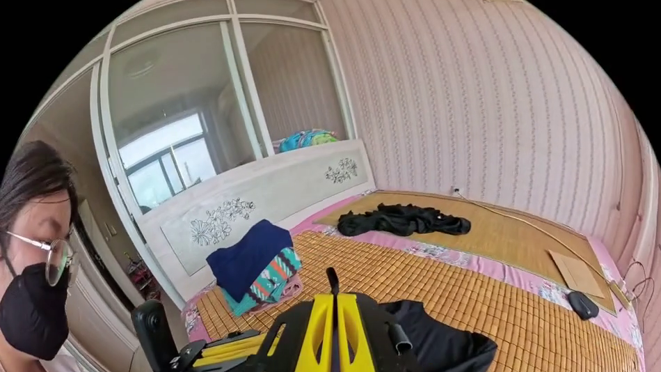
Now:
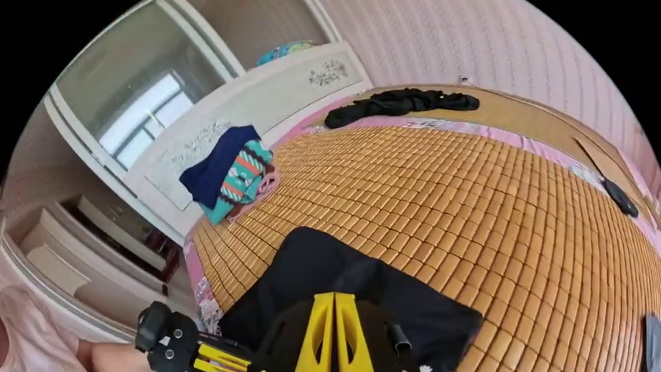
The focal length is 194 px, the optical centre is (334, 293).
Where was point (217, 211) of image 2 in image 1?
[242, 305]
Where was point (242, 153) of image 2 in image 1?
[277, 259]
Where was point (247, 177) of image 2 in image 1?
[277, 282]
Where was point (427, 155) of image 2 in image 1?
[431, 293]
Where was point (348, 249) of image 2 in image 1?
out of view
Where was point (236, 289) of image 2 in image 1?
out of view
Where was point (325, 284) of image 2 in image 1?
out of view
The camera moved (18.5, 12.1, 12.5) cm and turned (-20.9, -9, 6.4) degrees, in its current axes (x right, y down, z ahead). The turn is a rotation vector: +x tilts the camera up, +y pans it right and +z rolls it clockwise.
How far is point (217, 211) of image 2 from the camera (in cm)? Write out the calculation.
In image 1: (242, 305)
Lens distortion: too large to triangulate
Depth ≈ 62.2 cm
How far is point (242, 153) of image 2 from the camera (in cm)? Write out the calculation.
In image 1: (277, 259)
Lens distortion: too large to triangulate
Depth ≈ 53.7 cm
